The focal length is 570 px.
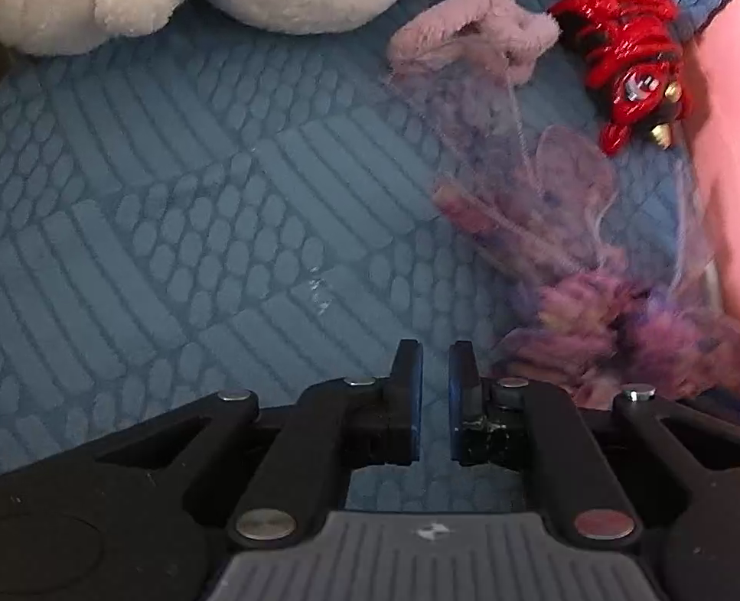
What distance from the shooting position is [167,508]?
70mm

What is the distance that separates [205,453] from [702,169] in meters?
0.319

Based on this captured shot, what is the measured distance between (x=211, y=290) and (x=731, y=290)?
256mm

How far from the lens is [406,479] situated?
0.625 feet

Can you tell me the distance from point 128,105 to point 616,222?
0.230 meters

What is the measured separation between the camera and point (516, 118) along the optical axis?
264 mm

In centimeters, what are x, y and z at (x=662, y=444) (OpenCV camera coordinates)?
(4.5, 2.4, 8.0)

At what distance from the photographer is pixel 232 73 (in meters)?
0.225

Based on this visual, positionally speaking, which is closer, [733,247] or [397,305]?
[397,305]

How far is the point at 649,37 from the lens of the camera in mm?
250

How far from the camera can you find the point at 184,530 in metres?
0.066

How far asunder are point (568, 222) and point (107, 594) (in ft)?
0.743

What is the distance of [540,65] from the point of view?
286 millimetres

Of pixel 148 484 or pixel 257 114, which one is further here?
pixel 257 114

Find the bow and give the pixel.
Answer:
[567,291]

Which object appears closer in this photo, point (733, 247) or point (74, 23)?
point (74, 23)

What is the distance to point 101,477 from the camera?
75 millimetres

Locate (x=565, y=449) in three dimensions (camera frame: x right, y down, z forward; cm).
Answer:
(2.7, 2.2, 7.8)
